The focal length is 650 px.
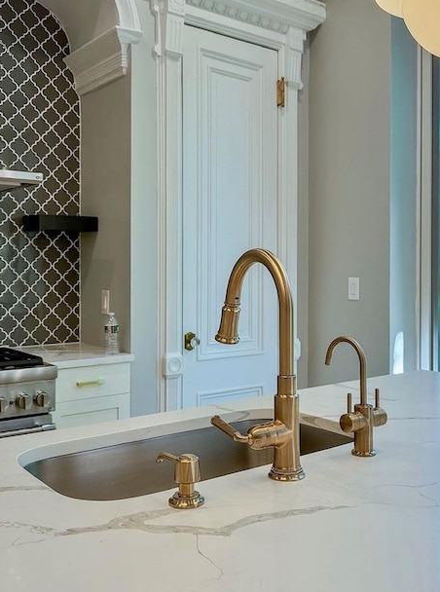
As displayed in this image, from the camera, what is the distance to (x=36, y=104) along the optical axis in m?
2.96

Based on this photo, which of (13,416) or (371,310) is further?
(371,310)

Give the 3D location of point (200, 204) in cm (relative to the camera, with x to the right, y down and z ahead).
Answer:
(-9, -41, 290)

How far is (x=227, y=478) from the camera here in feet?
3.65

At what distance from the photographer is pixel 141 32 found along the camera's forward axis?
2.65 m

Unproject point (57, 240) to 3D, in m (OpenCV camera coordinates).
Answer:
(-0.75, -0.26, 3.04)

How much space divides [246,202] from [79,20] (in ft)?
3.62

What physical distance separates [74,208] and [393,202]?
4.86 ft

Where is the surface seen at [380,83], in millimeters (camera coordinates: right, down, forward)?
(737, -980, 2919)

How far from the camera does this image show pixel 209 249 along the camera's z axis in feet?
9.65

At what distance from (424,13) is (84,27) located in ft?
6.69

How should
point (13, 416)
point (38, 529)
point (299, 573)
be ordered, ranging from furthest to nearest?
point (13, 416)
point (38, 529)
point (299, 573)

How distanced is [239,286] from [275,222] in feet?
7.07

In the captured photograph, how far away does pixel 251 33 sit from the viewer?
9.89 ft

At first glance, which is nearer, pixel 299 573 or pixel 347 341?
pixel 299 573

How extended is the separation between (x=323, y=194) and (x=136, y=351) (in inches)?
49.5

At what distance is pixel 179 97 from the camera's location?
2793 mm

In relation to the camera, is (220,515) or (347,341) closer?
(220,515)

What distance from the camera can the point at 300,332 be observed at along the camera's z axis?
335cm

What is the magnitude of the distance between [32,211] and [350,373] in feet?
5.40

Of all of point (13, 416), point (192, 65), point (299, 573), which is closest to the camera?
point (299, 573)

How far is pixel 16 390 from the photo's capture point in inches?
93.2

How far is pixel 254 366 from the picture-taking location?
10.3 feet
